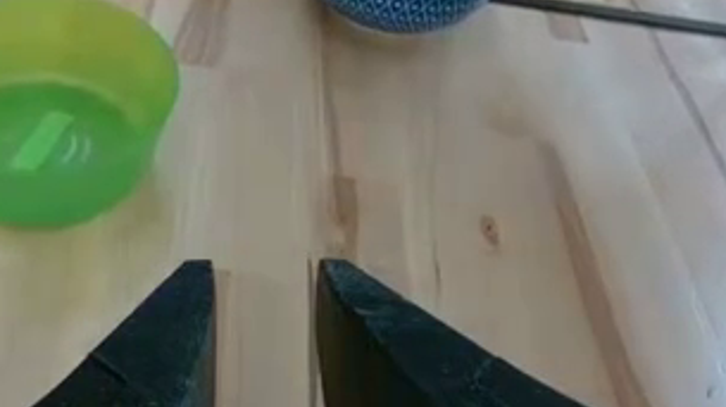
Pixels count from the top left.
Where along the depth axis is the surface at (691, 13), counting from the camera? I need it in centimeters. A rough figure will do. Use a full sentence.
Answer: The surface at (691, 13) lies at roughly 56 centimeters from the camera.
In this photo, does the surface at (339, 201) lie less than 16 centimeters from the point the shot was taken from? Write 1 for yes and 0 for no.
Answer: 0
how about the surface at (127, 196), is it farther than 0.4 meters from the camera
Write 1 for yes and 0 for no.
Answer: 0
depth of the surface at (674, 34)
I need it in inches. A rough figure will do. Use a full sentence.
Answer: The surface at (674, 34) has a depth from the camera of 21 inches.
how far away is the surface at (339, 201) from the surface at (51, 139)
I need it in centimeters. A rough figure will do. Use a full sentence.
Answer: The distance from the surface at (51, 139) to the surface at (339, 201) is 13 centimeters.
